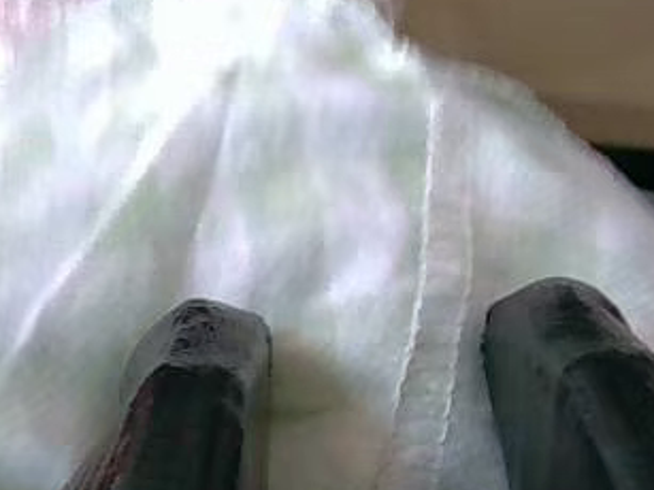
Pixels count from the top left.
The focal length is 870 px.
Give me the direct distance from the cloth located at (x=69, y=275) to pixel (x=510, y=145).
Estimated: 6.6 cm.
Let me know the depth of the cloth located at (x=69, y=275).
It's roughly 10.8 cm from the lens.
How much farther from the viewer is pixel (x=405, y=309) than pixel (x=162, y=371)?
That's about 2.8 cm.
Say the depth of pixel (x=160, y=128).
It's about 13.7 cm away.
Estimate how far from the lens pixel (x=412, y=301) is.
10.6 cm.
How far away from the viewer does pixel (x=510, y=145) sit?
Roughly 12.9 cm from the viewpoint.
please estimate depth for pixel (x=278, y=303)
The camera is 10.9 cm from pixel (x=278, y=303).
